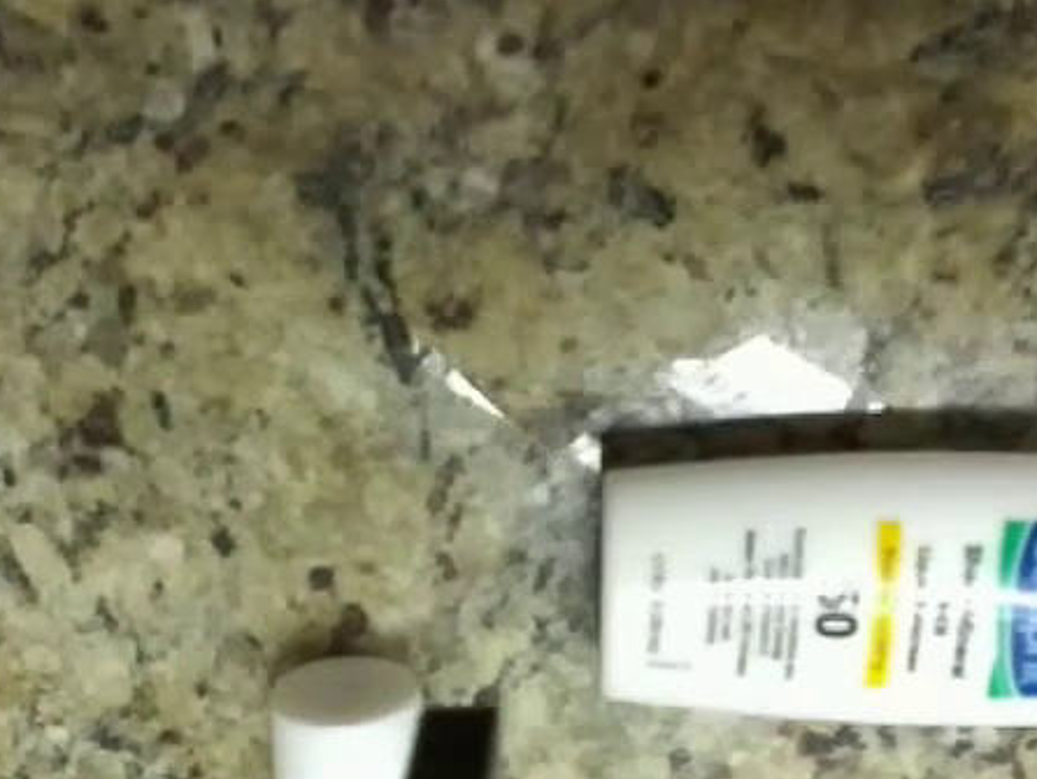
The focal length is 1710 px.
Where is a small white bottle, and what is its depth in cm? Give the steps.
Position in the image: (963, 589)
Endpoints: (992, 454), (992, 724)
Span in the image = 724 - 454 = 270 px
Real span ≈ 4.1 cm
Distance from the camera = focal length * real span / span in the image = 1710 * 4.1 / 270 = 26.0 cm
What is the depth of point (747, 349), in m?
0.262
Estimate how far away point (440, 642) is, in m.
0.276
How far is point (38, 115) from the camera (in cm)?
24.7
